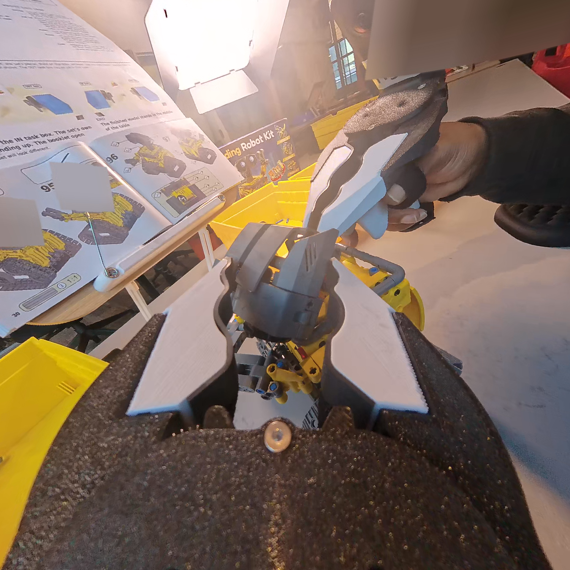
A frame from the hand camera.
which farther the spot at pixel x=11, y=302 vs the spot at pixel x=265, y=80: The spot at pixel x=265, y=80
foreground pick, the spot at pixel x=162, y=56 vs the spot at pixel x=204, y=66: The spot at pixel x=162, y=56
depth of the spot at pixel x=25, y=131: 0.248 m
